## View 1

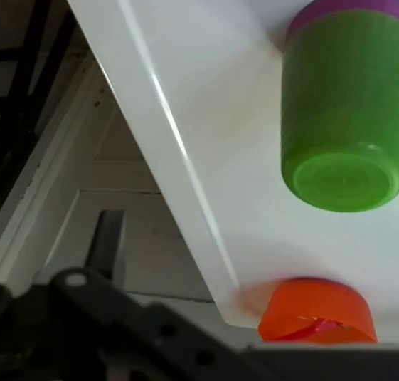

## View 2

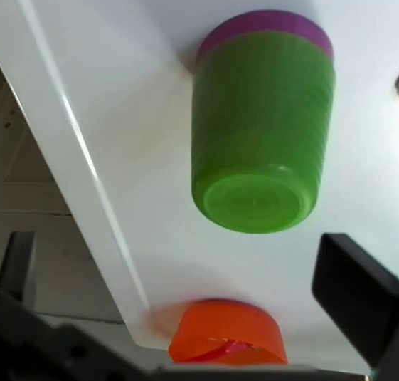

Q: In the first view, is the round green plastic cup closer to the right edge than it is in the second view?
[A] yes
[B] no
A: [A]
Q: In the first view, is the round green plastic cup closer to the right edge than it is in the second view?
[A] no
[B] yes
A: [B]
